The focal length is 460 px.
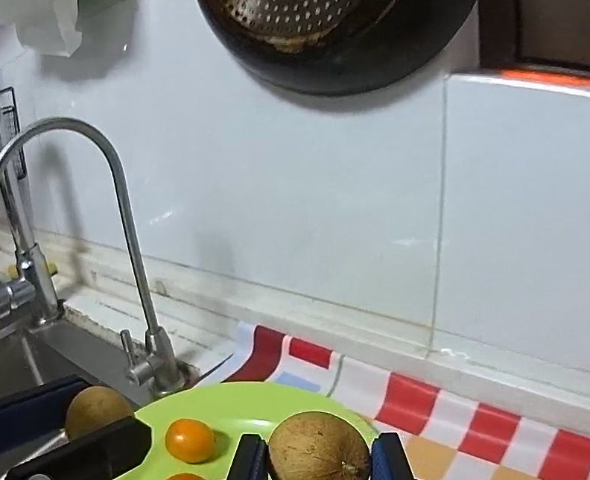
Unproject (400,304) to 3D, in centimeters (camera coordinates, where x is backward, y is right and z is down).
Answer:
(-34.4, 8.1, 4.8)

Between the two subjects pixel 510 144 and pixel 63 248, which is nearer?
pixel 510 144

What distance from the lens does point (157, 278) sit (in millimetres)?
509

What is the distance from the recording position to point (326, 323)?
38.4cm

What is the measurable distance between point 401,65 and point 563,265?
162 millimetres

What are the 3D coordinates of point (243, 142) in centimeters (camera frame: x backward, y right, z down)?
(-38.3, -4.3, -8.3)

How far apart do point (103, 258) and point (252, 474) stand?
553mm

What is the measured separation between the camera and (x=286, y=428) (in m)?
0.11

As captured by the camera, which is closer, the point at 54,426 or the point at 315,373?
the point at 54,426

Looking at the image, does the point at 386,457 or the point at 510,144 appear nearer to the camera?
the point at 386,457

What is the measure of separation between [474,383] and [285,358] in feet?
0.55

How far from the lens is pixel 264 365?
402 millimetres

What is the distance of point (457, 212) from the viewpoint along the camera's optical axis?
0.29 m

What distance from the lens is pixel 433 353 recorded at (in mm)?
331

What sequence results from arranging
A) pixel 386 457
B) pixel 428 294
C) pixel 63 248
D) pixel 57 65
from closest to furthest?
pixel 386 457 < pixel 428 294 < pixel 57 65 < pixel 63 248

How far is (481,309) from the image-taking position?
0.30 metres

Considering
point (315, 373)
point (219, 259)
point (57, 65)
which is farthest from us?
point (57, 65)

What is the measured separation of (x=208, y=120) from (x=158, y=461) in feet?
0.93

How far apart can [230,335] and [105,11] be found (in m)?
0.38

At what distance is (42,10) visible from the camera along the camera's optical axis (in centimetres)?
39.0

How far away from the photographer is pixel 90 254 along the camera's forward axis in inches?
23.93

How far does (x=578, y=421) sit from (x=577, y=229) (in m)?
0.14

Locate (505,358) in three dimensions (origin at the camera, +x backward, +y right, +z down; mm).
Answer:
(-301, 153, 82)
